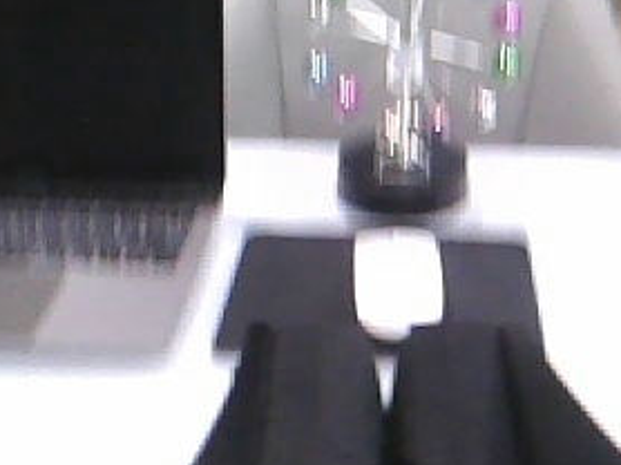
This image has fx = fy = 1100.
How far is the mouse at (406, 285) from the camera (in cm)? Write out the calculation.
Physical size ≈ 5.8 cm
Opposite edges: (354, 285), (443, 285)
Size in pixels = 443 - 354 = 89 px
Depth = focal length * physical size / size in pixels = 1100 * 5.8 / 89 = 71.7 cm
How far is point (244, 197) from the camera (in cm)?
87.0
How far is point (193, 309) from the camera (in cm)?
73.0
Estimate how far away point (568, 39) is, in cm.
102.1
